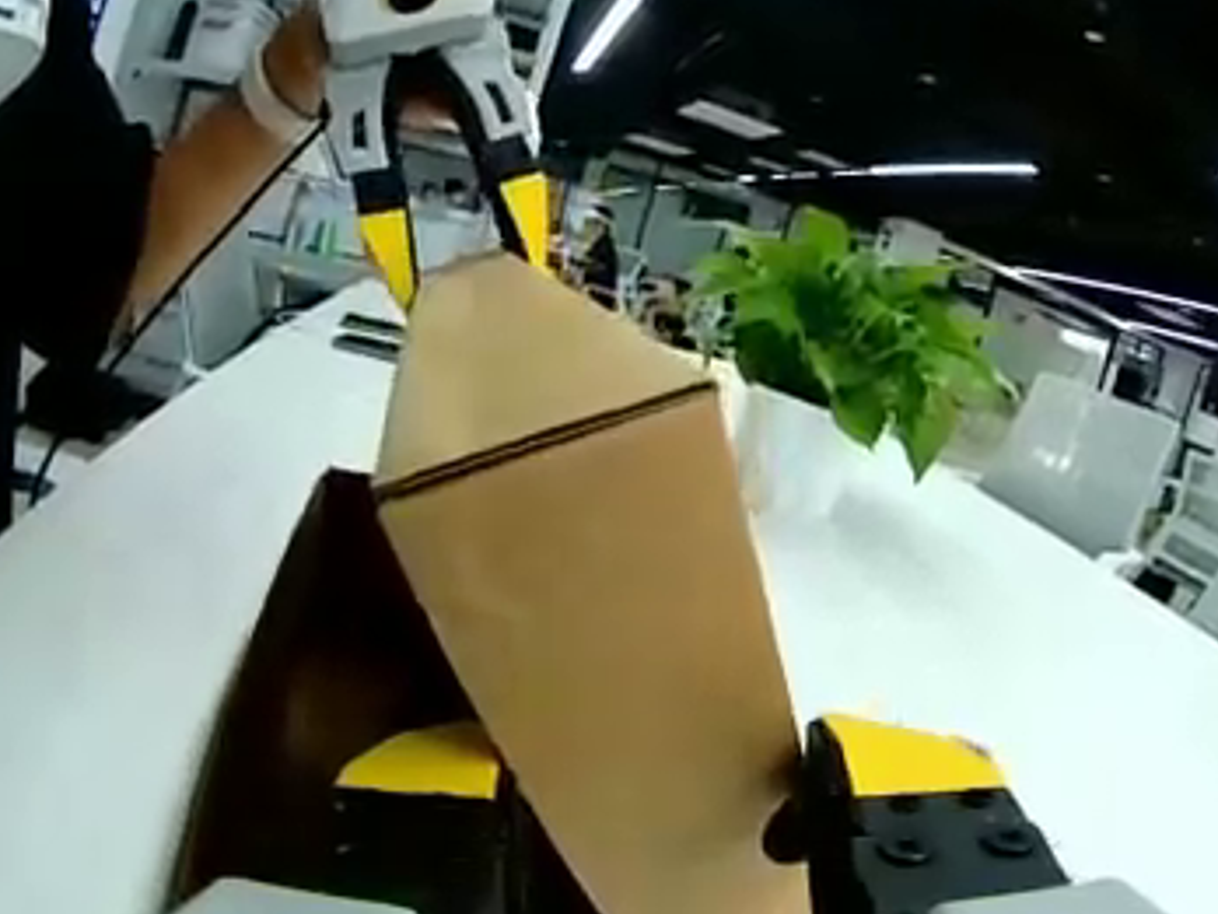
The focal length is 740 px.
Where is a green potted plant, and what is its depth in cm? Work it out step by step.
Position in the image: (845, 334)
Edges: (795, 221), (878, 441)
Size in the image = √((878 − 795)² + (441 − 221)²) = 235 px
Physical size ≈ 24.2 cm
Distance = focal length × physical size / size in the image = 740 × 24.2 / 235 = 76.2 cm
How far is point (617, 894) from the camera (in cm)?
10.1
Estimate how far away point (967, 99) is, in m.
3.981
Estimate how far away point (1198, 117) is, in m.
2.901
